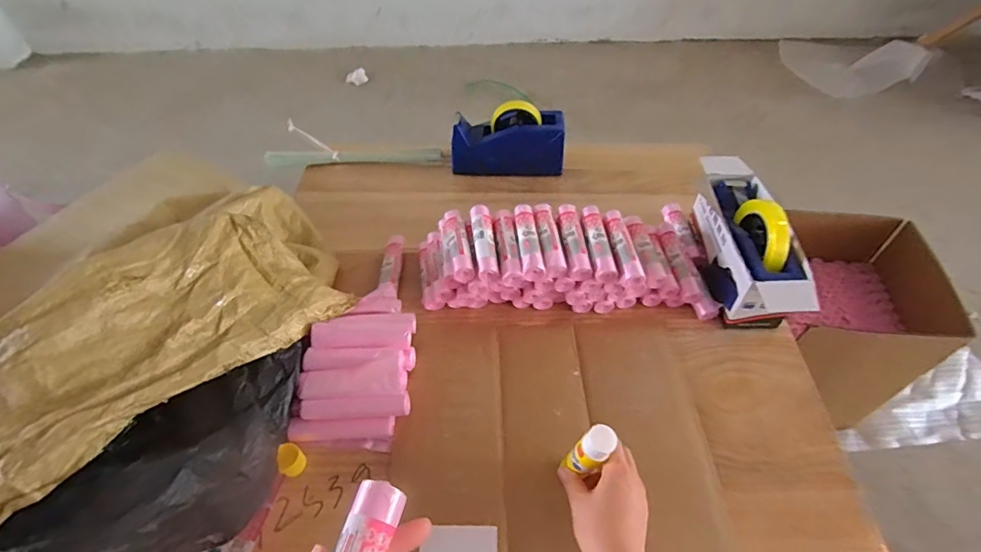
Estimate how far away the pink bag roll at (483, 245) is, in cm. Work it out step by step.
Edge pixels: (478, 204), (488, 286)
Physical size: about 11.4 cm
Size in pixels = sqrt((488 - 478)^2 + (286 - 204)^2) = 83 px
Focal length: about 490 px
Depth = focal length * physical size / size in pixels = 490 * 11.4 / 83 = 67.3 cm
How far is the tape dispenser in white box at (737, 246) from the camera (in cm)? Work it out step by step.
Edge pixels: (729, 155), (771, 322)
Physical size: about 24.1 cm
Size in pixels = sqrt((771 - 729)^2 + (322 - 155)^2) = 172 px
Depth = focal length * physical size / size in pixels = 490 * 24.1 / 172 = 68.7 cm
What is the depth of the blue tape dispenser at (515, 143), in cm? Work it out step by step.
Edge pixels: (451, 136), (565, 137)
Physical size: about 20.1 cm
Size in pixels = sqrt((565 - 451)^2 + (137 - 136)^2) = 114 px
Depth = focal length * physical size / size in pixels = 490 * 20.1 / 114 = 86.4 cm
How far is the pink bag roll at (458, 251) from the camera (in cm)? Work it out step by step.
Edge pixels: (450, 210), (464, 284)
Physical size: about 10.4 cm
Size in pixels = sqrt((464 - 450)^2 + (284 - 210)^2) = 75 px
Depth = focal length * physical size / size in pixels = 490 * 10.4 / 75 = 67.9 cm
